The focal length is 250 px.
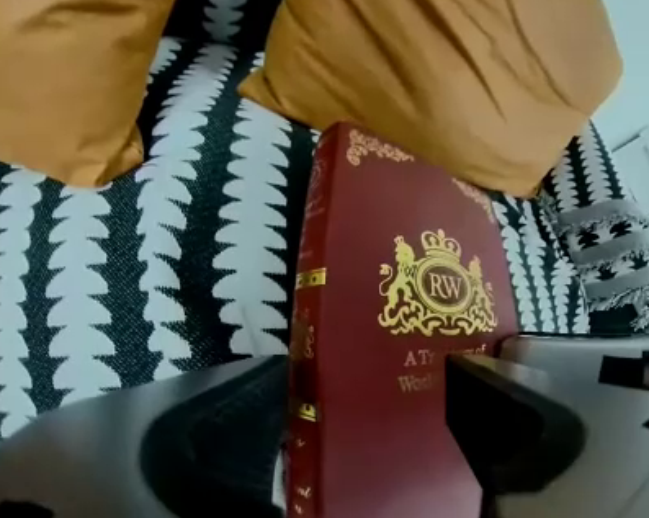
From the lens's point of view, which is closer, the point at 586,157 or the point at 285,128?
the point at 285,128

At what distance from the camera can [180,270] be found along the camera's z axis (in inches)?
5.42

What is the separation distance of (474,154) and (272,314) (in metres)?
0.276

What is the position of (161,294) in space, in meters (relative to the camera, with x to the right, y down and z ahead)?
(-0.091, 0.021, 0.129)

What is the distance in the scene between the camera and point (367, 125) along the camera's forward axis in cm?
21.7

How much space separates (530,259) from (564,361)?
0.983 ft

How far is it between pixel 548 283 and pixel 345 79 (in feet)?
1.358

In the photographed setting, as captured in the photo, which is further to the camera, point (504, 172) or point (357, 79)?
point (504, 172)

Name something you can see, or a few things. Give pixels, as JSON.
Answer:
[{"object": "book", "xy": [399, 312]}]

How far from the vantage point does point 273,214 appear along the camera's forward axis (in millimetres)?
175

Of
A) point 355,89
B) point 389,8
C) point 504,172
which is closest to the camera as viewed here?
point 389,8

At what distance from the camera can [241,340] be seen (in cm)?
13.8

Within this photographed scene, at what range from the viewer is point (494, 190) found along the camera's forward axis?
1.027 feet

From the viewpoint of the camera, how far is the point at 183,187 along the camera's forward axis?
0.154m

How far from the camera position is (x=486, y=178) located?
0.930 feet

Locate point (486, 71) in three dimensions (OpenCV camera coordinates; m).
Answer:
(0.151, -0.183, 0.168)

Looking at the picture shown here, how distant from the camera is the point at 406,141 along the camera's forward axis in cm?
22.9

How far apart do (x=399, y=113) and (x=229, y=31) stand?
9.79 inches
